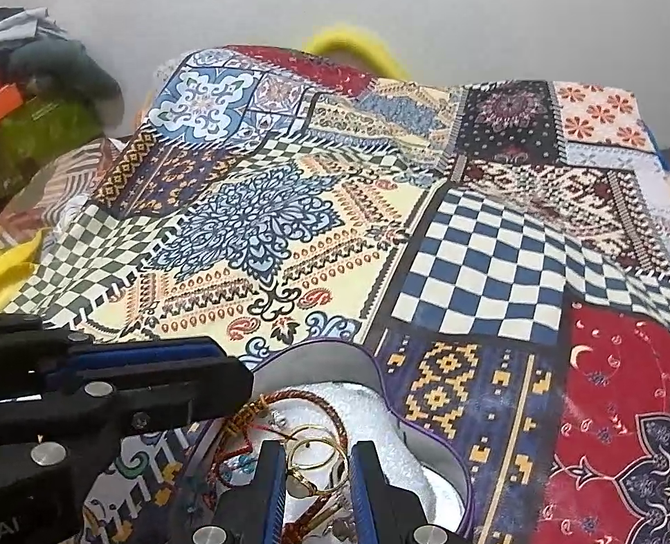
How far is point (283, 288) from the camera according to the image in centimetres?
23.4

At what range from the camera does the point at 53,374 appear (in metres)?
0.096

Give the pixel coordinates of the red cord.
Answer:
[297, 402]

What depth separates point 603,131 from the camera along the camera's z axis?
1.502ft

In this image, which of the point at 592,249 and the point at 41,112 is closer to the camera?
the point at 592,249

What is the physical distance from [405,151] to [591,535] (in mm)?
423

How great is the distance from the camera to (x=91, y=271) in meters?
0.277

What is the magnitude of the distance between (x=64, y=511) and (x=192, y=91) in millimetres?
579

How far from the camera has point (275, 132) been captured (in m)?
0.496

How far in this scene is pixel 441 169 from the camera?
0.448 metres

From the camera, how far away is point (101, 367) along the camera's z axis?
0.345ft

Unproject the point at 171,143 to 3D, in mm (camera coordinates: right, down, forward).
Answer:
(-202, -170, 500)

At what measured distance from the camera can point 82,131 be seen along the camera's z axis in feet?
4.741

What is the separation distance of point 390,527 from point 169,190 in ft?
1.434

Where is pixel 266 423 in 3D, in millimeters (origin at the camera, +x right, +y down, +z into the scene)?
(-26, 58, 156)

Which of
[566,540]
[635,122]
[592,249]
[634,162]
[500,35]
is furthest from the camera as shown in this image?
[500,35]

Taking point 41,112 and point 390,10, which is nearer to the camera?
point 390,10

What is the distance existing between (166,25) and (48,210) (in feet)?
2.741
